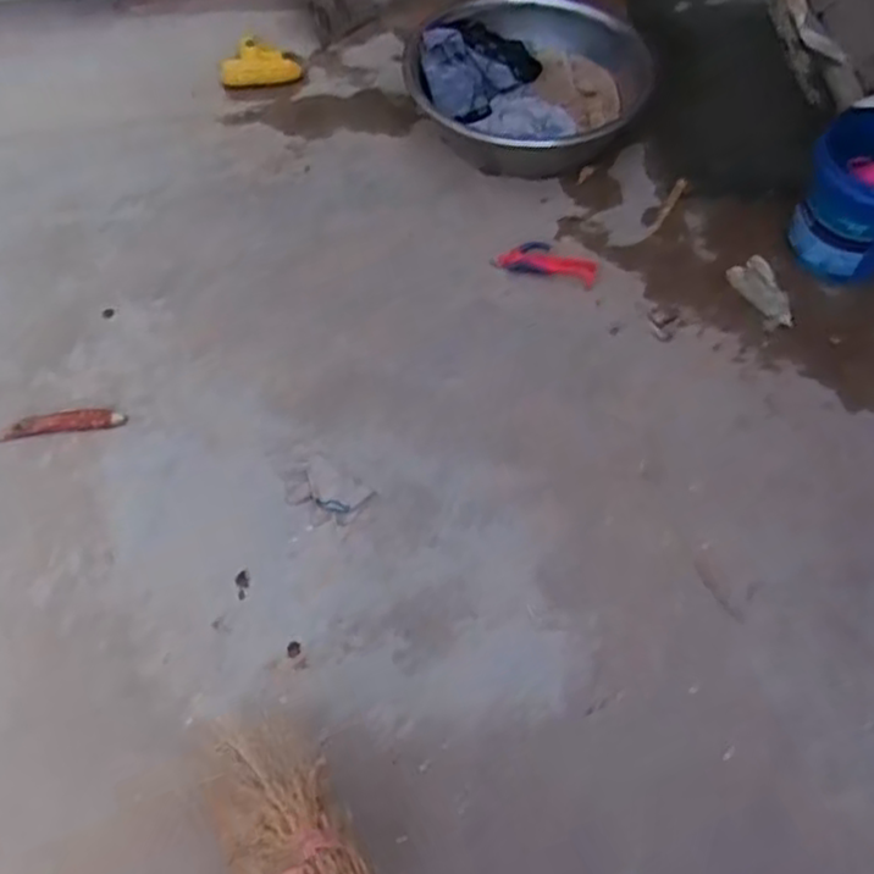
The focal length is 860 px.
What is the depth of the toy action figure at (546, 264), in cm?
186.1
